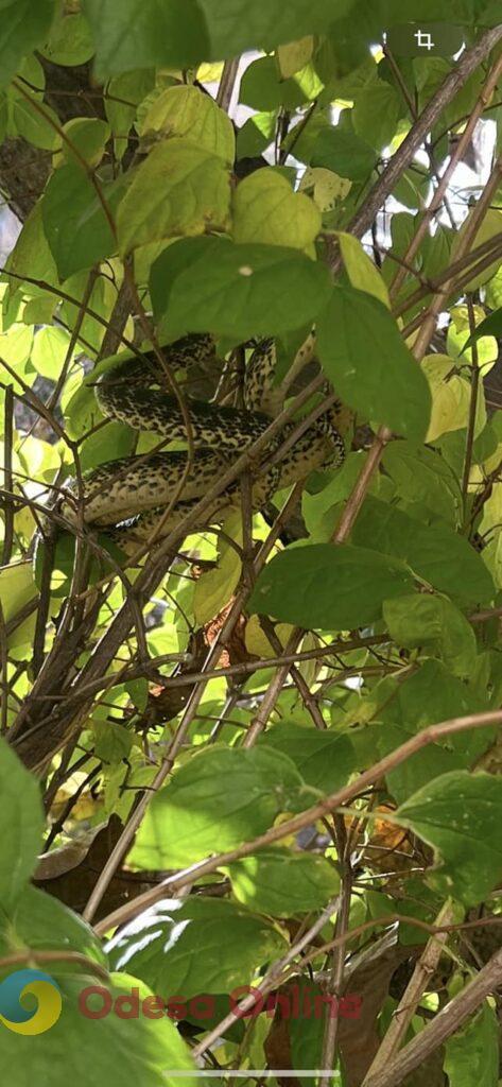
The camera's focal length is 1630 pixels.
Prompt: How long is the green leaf at x=237, y=288 in reality, in cm? Tell me briefly.
Response: About 8.5 centimeters, I think.

Prompt: Camera-to-green leaf at x=237, y=288 range, in cm? Tell me briefly.
Response: Roughly 77.2 centimeters from the viewpoint.

Prompt: Width of the green leaf at x=237, y=288 greater than 8 centimeters? Return a boolean.
Response: False

Prompt: need width of the yellow-green leaf at x=174, y=195
I need it in cm. Tell me briefly.
Response: I'd estimate 4.8 centimeters.

Prompt: What is the depth value of the yellow-green leaf at x=174, y=195, in cm? Tell me briefly.
Response: 83.8 centimeters or so.

